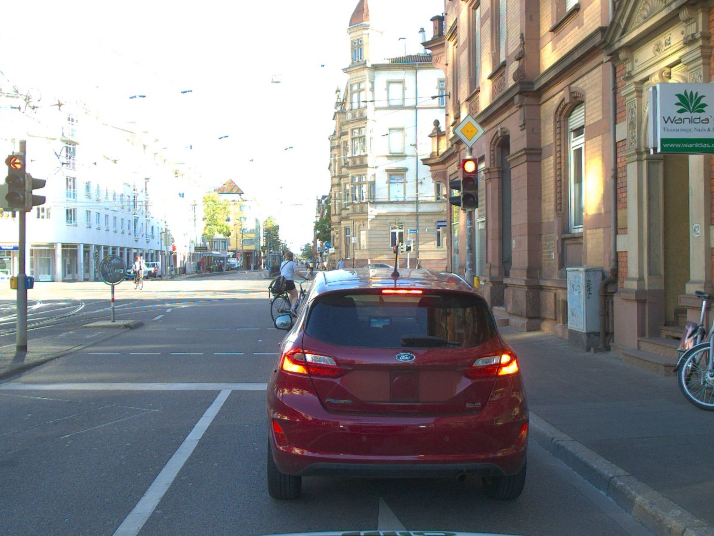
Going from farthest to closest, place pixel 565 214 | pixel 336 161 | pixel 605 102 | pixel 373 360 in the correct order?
pixel 336 161
pixel 565 214
pixel 605 102
pixel 373 360

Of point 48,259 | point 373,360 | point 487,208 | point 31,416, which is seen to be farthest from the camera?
point 48,259

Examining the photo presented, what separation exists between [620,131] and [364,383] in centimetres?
815

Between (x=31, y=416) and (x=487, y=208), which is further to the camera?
(x=487, y=208)

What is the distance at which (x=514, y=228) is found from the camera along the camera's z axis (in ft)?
50.9

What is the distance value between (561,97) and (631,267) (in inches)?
167

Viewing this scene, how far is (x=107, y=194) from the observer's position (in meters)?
77.7

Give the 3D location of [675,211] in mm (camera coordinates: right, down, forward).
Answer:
(4536, -773, 10225)

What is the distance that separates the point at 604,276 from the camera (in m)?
11.5

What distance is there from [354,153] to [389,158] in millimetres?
3277

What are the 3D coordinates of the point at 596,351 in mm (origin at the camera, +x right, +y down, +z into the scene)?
(3722, 1236, 11178)

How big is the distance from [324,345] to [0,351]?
31.7 feet

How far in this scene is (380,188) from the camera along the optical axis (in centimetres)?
6284

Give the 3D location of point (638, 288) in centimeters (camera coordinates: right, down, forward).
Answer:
(400, 28, 1023)

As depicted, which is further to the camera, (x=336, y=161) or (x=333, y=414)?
(x=336, y=161)

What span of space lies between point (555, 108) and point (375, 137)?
49.6 meters

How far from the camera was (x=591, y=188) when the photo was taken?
39.6 feet

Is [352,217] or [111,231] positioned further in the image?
[111,231]

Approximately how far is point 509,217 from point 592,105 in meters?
5.56

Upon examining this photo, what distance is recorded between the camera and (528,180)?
1462cm

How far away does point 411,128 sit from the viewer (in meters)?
62.6

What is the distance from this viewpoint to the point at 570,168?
44.8 feet

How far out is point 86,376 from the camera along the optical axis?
9.75 m
